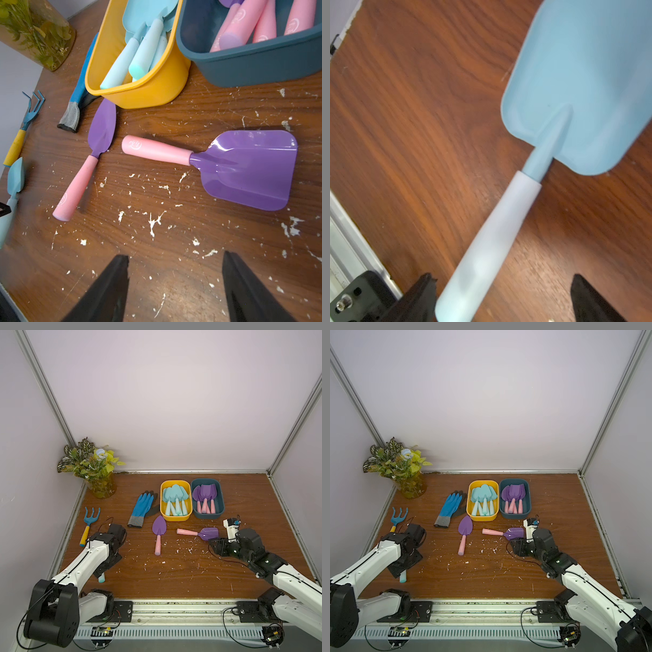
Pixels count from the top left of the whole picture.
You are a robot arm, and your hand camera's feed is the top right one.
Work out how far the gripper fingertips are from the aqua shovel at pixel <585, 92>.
10.8 centimeters
